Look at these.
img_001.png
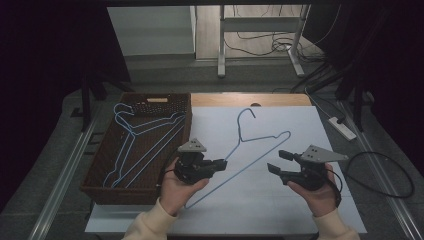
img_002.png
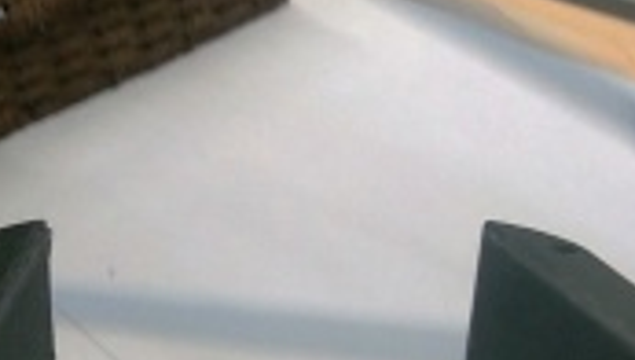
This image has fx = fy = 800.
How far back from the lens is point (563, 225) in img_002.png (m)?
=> 0.346
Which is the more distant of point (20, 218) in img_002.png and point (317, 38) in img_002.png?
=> point (317, 38) in img_002.png
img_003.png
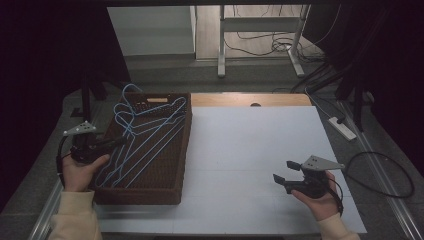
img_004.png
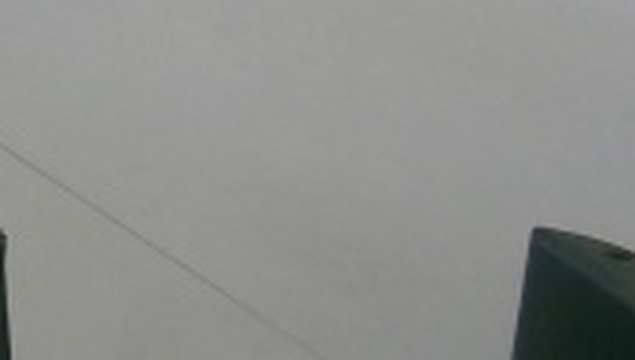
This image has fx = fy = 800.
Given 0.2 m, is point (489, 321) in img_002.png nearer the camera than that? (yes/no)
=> yes
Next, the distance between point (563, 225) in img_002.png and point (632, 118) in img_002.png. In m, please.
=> 0.092
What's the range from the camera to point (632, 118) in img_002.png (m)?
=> 0.410
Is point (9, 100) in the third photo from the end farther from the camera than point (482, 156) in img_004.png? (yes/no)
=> yes
